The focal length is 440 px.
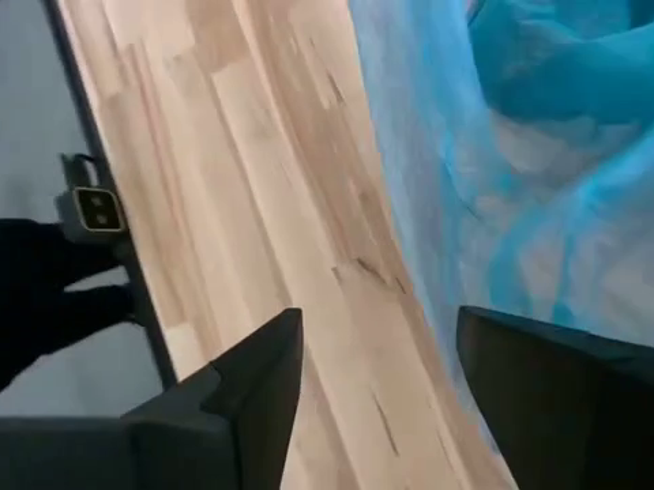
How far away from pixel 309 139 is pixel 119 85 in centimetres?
21.9

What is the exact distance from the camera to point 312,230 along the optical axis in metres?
0.377

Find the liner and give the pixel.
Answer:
(553, 162)

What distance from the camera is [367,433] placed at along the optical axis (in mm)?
359

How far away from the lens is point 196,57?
0.418 meters

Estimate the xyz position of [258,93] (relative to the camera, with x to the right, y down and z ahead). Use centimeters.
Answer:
(-6.1, -13.5, 39.6)

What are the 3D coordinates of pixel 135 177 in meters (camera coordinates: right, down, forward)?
(-0.189, -0.067, 0.441)

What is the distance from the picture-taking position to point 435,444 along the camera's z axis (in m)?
0.341

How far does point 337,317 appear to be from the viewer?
1.210ft

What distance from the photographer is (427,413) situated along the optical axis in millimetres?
343

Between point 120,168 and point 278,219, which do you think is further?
point 120,168

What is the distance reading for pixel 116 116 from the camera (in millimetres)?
450

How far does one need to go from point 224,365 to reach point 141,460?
0.126 ft

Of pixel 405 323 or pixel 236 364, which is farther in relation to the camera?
pixel 405 323

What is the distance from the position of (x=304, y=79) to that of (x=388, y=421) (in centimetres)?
29.4

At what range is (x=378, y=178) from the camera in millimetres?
358

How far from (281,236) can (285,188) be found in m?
0.042
